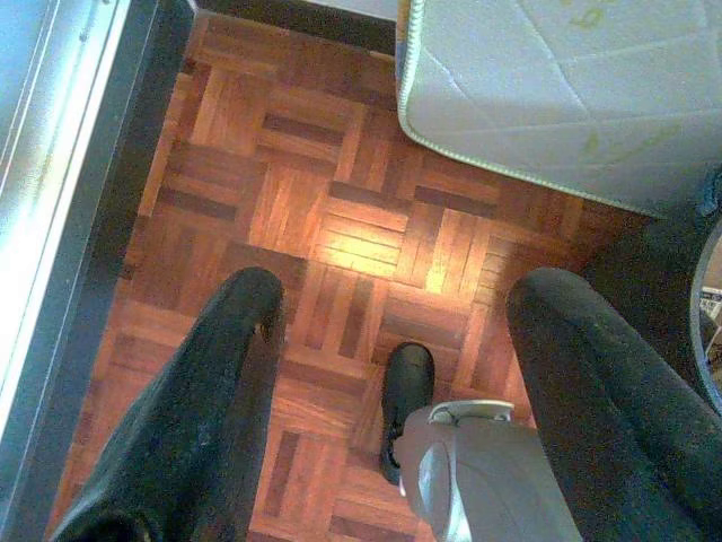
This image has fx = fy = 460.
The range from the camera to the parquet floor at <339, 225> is 0.67 m.
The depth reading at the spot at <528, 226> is 0.66 m.
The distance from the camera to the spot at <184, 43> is 0.67 m.
